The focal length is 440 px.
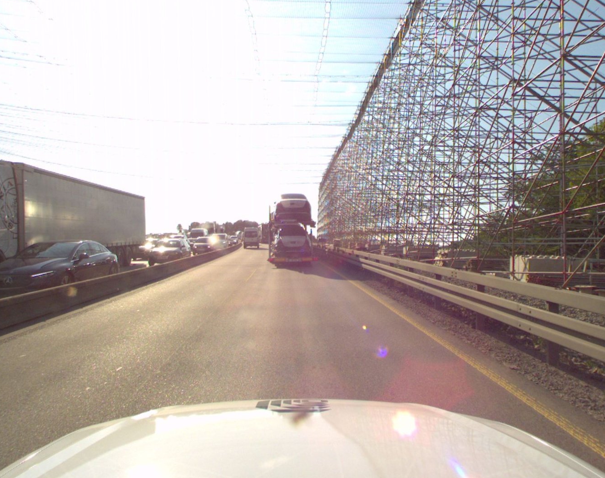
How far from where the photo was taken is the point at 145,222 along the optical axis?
2717 cm

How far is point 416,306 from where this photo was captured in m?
9.51

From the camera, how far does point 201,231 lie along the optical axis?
56.7 meters

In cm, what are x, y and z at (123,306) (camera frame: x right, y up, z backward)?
(-403, -148, -976)

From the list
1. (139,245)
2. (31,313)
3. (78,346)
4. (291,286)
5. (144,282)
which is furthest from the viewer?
(139,245)

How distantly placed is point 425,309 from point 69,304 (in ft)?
25.3

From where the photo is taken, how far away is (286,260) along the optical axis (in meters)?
21.7

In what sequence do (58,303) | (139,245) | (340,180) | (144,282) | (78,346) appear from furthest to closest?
(340,180), (139,245), (144,282), (58,303), (78,346)

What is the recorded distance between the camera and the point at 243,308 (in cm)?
933

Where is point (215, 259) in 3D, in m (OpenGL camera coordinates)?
(-5.97, -1.38, -29.77)

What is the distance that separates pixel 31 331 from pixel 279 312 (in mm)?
4371

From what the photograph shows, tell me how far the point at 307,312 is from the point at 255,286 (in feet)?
16.1

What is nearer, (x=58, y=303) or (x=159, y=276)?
(x=58, y=303)

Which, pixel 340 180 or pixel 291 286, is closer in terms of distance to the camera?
pixel 291 286

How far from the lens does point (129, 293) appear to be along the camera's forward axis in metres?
12.0

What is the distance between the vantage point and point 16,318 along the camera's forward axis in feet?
25.5

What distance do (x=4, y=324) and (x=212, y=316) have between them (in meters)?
3.55

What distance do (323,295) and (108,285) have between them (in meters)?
5.95

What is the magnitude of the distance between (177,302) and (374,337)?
18.0ft

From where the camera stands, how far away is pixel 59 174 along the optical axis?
1622cm

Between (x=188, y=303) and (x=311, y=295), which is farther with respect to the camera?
(x=311, y=295)

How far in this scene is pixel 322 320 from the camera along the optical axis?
8.00m

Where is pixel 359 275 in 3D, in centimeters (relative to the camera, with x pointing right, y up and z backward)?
(214, -138, -1692)
